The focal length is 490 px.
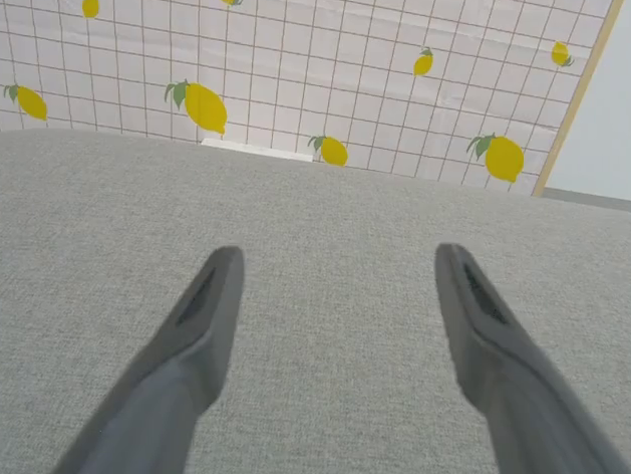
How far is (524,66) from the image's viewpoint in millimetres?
862

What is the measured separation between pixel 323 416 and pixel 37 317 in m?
0.15

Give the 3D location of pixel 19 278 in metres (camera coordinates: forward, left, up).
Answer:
(0.266, 0.162, -0.023)

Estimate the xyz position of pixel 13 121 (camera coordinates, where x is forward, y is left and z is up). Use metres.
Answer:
(0.964, 0.603, 0.232)

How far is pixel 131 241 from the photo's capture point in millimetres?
302

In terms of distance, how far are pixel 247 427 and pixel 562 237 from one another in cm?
29.9

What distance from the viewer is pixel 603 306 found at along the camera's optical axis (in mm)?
312

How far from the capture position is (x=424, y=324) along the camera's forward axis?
0.27 meters

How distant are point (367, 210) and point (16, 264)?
0.23 metres

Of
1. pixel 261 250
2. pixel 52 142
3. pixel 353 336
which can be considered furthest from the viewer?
pixel 52 142

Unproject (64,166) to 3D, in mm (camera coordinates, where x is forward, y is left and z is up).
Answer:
(378, 195, 55)

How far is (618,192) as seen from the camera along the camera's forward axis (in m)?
1.18

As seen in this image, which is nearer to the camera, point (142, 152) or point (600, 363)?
point (600, 363)

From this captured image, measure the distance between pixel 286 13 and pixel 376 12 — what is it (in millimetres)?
155

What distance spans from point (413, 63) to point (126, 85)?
534 millimetres

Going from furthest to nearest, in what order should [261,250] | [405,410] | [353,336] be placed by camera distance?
[261,250], [353,336], [405,410]

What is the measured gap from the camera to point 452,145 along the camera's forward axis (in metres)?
0.95

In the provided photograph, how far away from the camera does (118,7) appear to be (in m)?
0.84

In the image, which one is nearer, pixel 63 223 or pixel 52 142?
pixel 63 223

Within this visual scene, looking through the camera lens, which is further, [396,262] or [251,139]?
[251,139]

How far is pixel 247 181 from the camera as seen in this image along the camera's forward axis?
393 millimetres

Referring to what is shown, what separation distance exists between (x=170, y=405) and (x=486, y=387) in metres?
0.05

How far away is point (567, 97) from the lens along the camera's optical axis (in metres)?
0.89
